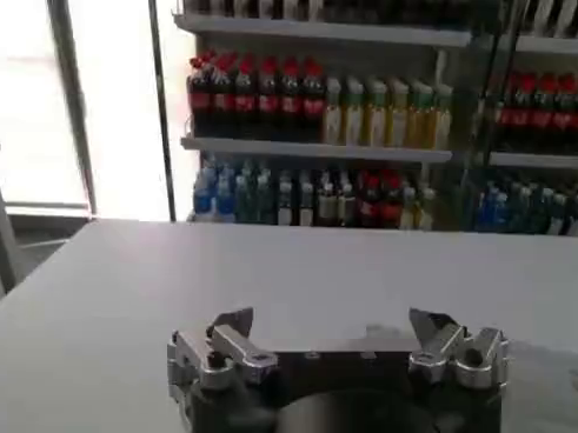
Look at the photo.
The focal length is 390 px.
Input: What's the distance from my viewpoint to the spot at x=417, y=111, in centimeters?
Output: roughly 124.3 centimeters
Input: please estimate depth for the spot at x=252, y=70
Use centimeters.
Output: roughly 125.7 centimeters
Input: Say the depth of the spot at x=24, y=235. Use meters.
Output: roughly 2.185 meters
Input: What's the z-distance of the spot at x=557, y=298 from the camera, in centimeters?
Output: roughly 42.9 centimeters
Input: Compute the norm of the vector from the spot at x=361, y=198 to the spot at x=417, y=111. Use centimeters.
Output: roughly 33.9 centimeters
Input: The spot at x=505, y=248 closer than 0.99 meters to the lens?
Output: yep
